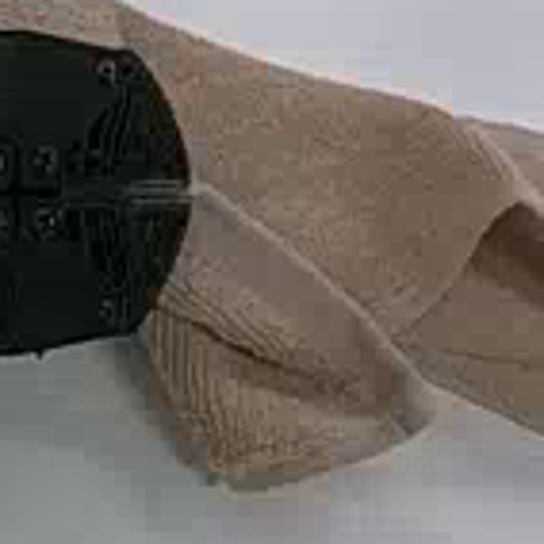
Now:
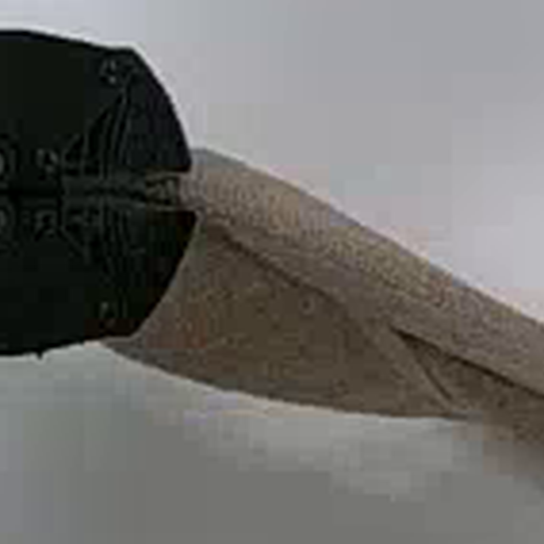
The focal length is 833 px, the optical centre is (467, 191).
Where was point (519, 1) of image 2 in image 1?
out of view
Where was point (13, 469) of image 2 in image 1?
out of view
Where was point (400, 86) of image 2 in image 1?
out of view
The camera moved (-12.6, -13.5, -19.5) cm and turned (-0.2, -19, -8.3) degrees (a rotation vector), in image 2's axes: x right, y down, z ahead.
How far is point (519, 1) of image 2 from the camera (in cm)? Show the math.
Same point in image 1: out of view, so can't triangulate
Depth by eye ≈ 58.3 cm
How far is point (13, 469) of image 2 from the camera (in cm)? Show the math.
Same point in image 1: out of view, so can't triangulate
Depth by eye ≈ 33.0 cm
